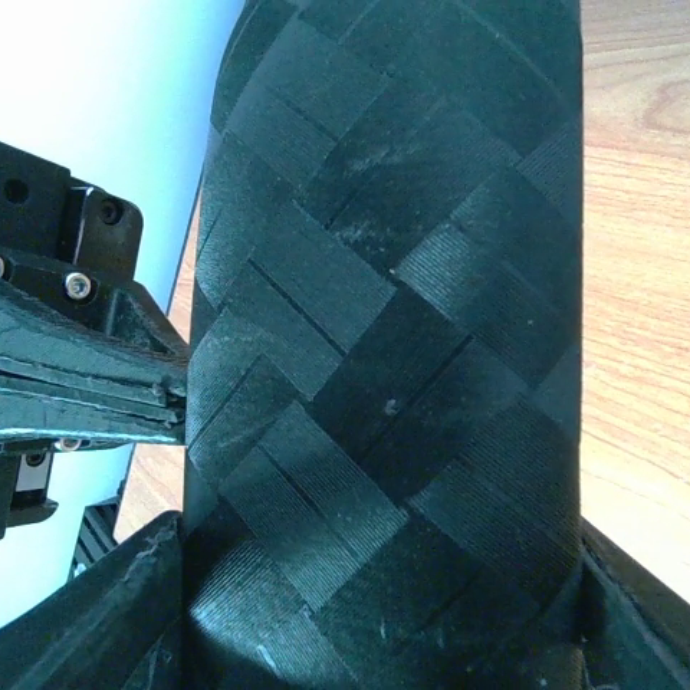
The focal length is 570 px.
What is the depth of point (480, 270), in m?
0.071
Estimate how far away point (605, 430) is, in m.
0.288
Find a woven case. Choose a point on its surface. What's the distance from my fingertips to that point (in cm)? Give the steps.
Where the fingertips would meet: at (369, 534), depth ≈ 9.6 cm
Woven case: at (390, 361), depth ≈ 7.1 cm
Forward = object depth - fingertip depth = 7.1 - 9.6 = -2.5 cm
Right of the fingertips ≈ 0.2 cm
Down from the fingertips ≈ -3.0 cm
Distance = √(forward² + right² + down²) = √((-2.5)² + 0.2² + (-3.0)²) = 3.9 cm
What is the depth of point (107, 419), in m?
0.098
